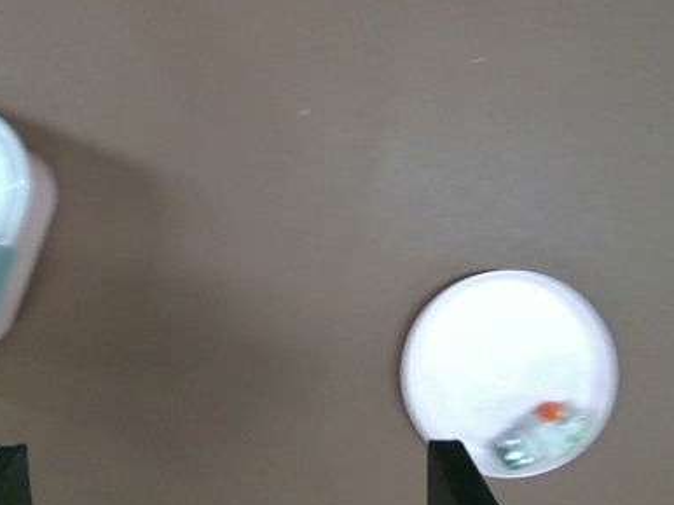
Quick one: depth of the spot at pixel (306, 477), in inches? around 25.2 in
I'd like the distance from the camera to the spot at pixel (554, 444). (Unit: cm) around 62.0 cm
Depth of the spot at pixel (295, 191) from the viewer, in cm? around 62.9 cm
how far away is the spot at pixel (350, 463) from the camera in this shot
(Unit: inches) around 25.2 in
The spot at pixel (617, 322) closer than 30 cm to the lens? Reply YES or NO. NO
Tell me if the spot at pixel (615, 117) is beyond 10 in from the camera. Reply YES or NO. YES
